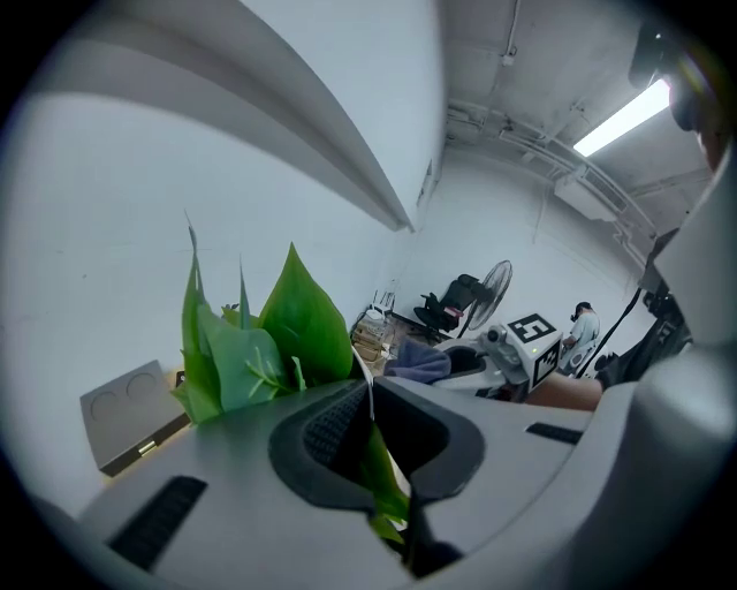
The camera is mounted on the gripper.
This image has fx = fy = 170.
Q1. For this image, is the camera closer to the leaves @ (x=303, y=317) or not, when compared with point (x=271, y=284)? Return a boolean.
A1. true

